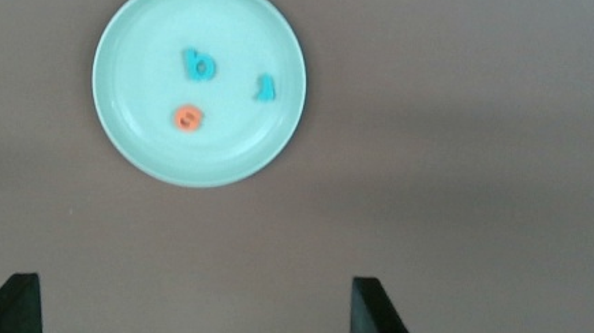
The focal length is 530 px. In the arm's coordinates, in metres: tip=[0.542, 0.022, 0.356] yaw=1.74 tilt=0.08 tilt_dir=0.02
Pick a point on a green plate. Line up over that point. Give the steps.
Green plate: at (135, 47)
Where the gripper would land: (224, 87)
Offset right in the image ~ -0.083 m
Offset up in the image ~ 0.041 m
Image right, in the arm's axes = (cos(yaw), sin(yaw)) = (cos(1.74), sin(1.74)) = (-0.168, 0.986)
Image up, in the arm's axes = (-sin(yaw), cos(yaw)) = (-0.986, -0.168)
Move = offset right * image right + offset up * image up = -0.083 * (-0.168, 0.986) + 0.041 * (-0.986, -0.168) = (-0.026, -0.089) m
Target = tip + move = (0.542, 0.022) + (-0.026, -0.089) = (0.516, -0.067) m
Distance to move = sqrt((-0.026)**2 + (-0.089)**2) = 0.093 m
Lined up before moving (within 0.02 m)? 0.093 >= 0.02, so no
